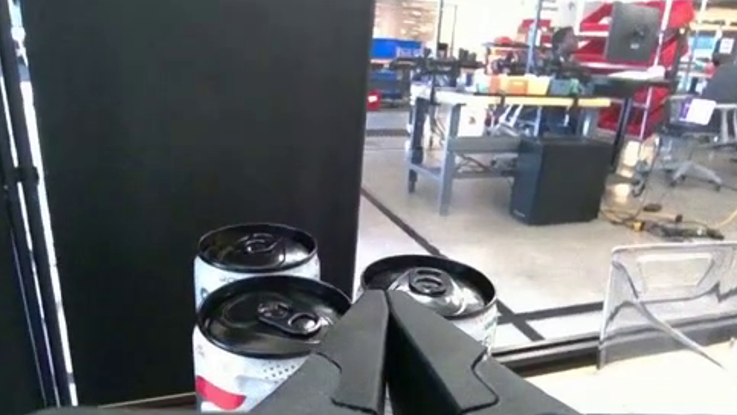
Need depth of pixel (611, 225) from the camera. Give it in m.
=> Approx. 3.75 m
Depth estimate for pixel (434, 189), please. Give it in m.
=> Approx. 4.31 m
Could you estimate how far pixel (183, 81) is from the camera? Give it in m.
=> Approx. 0.70 m
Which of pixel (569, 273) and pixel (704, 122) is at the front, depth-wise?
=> Pixel (569, 273)
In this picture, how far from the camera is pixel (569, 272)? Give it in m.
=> Approx. 2.94 m
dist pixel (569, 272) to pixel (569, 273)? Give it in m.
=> Approx. 0.03 m
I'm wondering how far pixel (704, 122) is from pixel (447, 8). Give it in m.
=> Approx. 2.24 m
